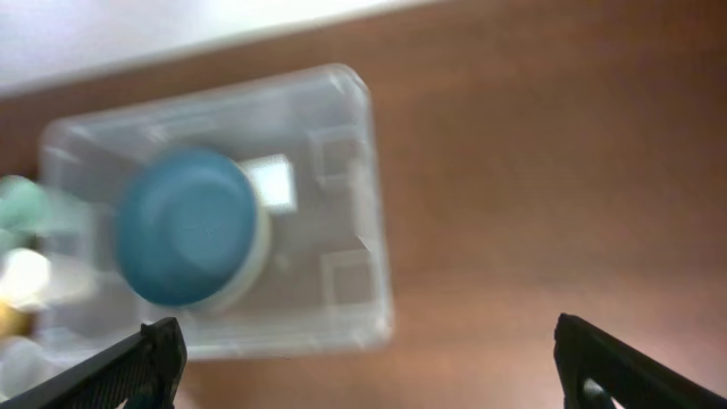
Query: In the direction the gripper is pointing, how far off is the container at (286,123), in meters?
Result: Estimated 0.414m.
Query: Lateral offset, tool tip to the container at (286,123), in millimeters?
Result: Best guess: 100mm left.
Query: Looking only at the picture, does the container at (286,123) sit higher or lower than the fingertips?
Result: The container at (286,123) is higher in the picture.
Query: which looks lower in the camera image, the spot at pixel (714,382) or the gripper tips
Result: In the camera image, the spot at pixel (714,382) appears lower than the gripper tips.
